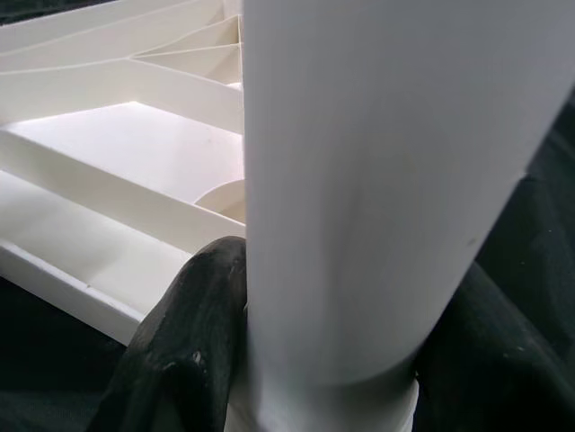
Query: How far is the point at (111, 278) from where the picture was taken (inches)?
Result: 6.1 inches.
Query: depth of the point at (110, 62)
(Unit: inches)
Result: 10.1 inches.
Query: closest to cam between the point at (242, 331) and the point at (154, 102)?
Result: The point at (242, 331).
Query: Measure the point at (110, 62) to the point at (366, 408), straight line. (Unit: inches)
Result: 10.9 inches.
